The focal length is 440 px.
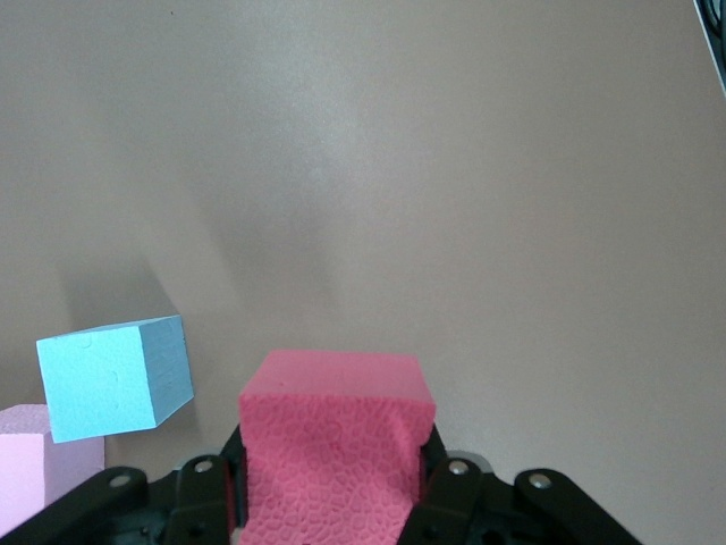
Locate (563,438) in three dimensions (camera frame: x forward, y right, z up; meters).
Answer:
(0.319, 0.144, -0.118)

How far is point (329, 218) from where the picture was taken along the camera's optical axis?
1.010 ft

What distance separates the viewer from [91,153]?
301mm

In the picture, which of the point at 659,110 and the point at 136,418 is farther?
the point at 659,110

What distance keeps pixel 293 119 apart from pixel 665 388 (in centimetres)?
33.1

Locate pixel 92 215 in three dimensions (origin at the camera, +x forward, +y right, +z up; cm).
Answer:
(30.3, -19.1, 4.3)

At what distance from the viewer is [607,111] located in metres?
0.310

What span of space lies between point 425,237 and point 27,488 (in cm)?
28.5

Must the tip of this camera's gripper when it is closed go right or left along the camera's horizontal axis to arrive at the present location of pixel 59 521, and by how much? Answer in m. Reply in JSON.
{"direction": "left", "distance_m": 0.055}

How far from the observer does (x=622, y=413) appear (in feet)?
1.047

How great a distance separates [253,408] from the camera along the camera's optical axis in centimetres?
12.4

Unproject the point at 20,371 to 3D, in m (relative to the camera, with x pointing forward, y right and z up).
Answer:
(0.307, -0.243, -0.067)

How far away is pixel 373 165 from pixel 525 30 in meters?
0.143

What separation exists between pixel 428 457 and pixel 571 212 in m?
0.246

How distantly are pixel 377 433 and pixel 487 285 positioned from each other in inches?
8.18

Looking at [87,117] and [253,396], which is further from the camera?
[87,117]

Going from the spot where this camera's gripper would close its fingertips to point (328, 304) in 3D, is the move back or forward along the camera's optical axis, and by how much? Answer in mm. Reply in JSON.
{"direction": "forward", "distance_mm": 146}

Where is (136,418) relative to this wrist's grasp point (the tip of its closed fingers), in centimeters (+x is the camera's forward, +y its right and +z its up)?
(8.5, -12.1, -1.8)

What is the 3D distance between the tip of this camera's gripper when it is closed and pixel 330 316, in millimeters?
151

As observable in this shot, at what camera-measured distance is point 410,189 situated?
0.309 m

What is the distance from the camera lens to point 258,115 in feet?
0.996

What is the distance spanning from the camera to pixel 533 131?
0.309 m

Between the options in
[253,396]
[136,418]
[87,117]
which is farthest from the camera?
[87,117]

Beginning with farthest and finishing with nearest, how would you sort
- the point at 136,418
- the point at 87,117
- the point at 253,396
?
the point at 87,117, the point at 136,418, the point at 253,396

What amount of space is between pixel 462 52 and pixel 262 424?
11.24 inches

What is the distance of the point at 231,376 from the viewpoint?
0.311 meters
